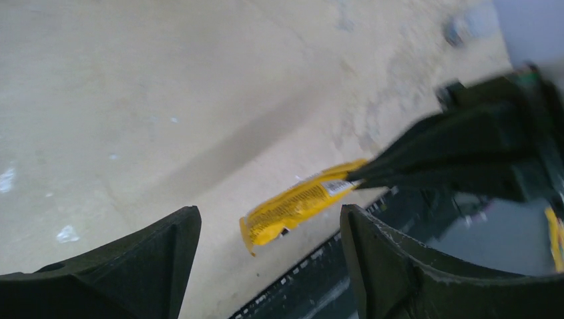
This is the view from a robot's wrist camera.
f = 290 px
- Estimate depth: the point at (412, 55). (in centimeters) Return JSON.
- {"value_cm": 45.8}
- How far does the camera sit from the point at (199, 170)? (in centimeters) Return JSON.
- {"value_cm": 32.6}
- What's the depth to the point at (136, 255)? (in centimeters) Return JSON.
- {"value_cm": 8.3}
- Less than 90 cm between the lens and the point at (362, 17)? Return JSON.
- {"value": true}
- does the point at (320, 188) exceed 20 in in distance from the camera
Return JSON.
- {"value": false}
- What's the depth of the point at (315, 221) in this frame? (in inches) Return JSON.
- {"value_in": 15.2}
